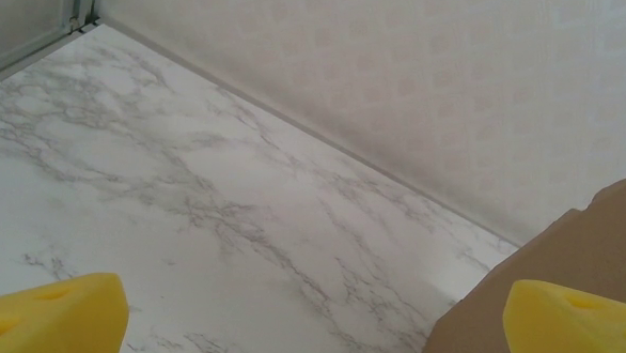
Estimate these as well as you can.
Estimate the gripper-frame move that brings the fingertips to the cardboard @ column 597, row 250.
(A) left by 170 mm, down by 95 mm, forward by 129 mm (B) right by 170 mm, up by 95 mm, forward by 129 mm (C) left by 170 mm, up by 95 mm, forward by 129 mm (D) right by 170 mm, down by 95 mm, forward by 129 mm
(D)

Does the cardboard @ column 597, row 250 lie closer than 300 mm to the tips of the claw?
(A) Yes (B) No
(A)

